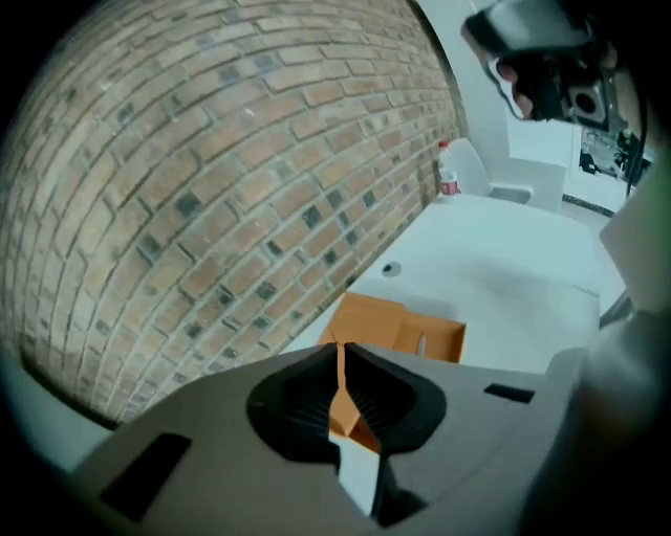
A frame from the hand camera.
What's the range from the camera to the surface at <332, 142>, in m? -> 0.321 metres
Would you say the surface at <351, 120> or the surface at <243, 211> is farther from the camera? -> The surface at <351, 120>
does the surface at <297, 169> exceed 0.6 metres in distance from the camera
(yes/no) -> No
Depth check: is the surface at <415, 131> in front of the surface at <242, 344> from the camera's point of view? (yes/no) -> No
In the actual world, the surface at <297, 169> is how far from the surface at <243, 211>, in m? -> 0.144 metres
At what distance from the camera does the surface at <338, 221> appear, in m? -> 0.406 metres
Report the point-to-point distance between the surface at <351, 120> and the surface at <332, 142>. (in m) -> 0.094 metres
